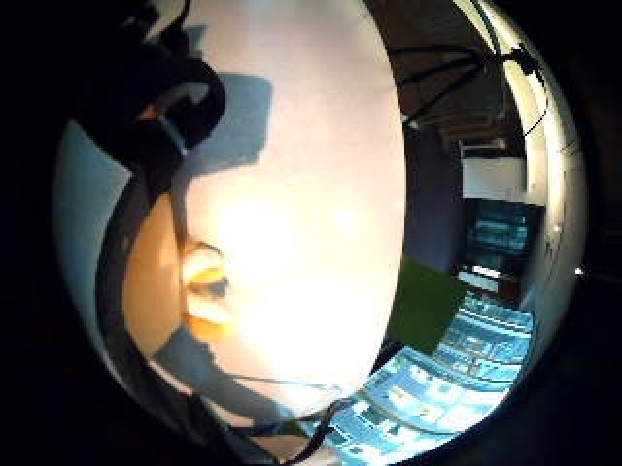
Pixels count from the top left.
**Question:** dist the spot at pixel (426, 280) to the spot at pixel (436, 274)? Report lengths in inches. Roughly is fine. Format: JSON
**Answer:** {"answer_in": 2}

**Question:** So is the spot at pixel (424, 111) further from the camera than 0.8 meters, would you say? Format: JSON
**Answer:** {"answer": false}

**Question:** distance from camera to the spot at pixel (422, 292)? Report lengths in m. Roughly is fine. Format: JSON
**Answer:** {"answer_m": 0.55}

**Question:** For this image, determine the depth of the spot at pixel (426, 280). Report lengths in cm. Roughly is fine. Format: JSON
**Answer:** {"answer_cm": 56}

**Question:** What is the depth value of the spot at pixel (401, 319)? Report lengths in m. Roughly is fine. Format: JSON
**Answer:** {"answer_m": 0.56}

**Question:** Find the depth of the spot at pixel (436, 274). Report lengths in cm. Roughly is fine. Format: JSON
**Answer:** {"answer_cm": 54}

